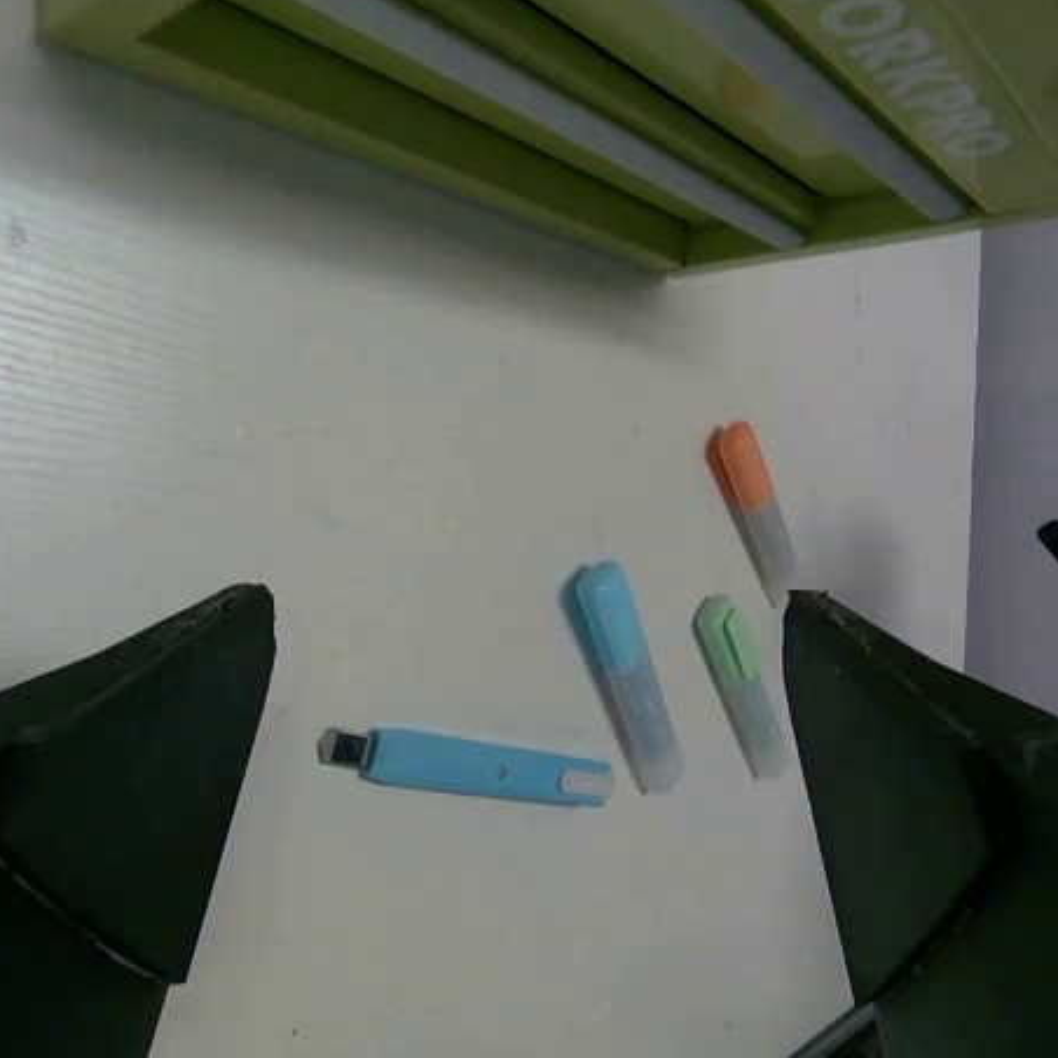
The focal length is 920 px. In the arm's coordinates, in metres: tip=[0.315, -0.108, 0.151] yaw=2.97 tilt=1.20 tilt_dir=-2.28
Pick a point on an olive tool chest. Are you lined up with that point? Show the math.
Olive tool chest: at (595, 76)
Spot straight below the gripper: (115, 584)
Offset right in the picture ~ 0.086 m
Offset up in the picture ~ 0.139 m
Picture right, in the arm's axes = (cos(yaw), sin(yaw)) = (cos(2.97), sin(2.97)) = (-0.985, 0.171)
Picture up, in the arm's axes = (-sin(yaw), cos(yaw)) = (-0.171, -0.985)
Move = offset right * picture right + offset up * picture up = 0.086 * (-0.985, 0.171) + 0.139 * (-0.171, -0.985) = (-0.108, -0.122) m
Target = tip + move = (0.315, -0.108) + (-0.108, -0.122) = (0.207, -0.230) m
Length of the move = sqrt((-0.108)**2 + (-0.122)**2) = 0.163 m
Lined up (within 0.02 m)? 0.163 >= 0.02, so no
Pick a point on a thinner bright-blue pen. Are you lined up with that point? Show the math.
Thinner bright-blue pen: at (464, 766)
Spot straight below the gripper: (115, 584)
Offset right in the picture ~ 0.120 m
Offset up in the picture ~ -0.067 m
Picture right, in the arm's axes = (cos(yaw), sin(yaw)) = (cos(2.97), sin(2.97)) = (-0.985, 0.171)
Picture up, in the arm's axes = (-sin(yaw), cos(yaw)) = (-0.171, -0.985)
Move = offset right * picture right + offset up * picture up = 0.120 * (-0.985, 0.171) + (-0.067) * (-0.171, -0.985) = (-0.107, 0.087) m
Target = tip + move = (0.315, -0.108) + (-0.107, 0.087) = (0.208, -0.021) m
Length of the move = sqrt((-0.107)**2 + 0.087**2) = 0.138 m
Lined up (within 0.02 m)? 0.138 >= 0.02, so no
